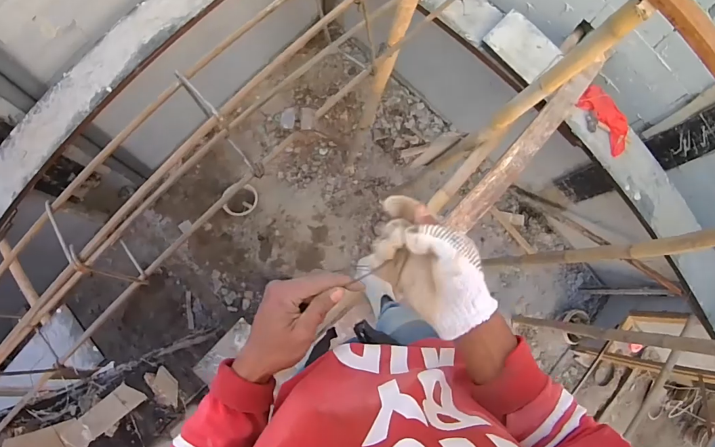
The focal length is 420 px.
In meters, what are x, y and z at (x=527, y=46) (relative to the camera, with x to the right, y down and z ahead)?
(0.833, -0.812, 1.733)

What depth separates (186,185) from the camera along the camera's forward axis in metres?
3.315

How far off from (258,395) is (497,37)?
6.012 ft

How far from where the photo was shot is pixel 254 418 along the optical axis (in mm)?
412

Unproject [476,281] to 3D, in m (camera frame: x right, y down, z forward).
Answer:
(0.120, 0.059, 0.404)

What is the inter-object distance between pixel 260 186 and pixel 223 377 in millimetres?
3284

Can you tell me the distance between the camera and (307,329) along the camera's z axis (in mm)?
417

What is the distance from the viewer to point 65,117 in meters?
1.493

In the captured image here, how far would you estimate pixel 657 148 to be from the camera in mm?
1913

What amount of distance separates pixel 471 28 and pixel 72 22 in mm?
1991

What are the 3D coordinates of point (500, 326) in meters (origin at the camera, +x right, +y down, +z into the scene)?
(0.158, 0.115, 0.430)

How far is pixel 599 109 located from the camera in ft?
5.570

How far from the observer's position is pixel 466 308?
1.318ft

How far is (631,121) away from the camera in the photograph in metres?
2.001

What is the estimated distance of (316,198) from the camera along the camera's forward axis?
3609 mm
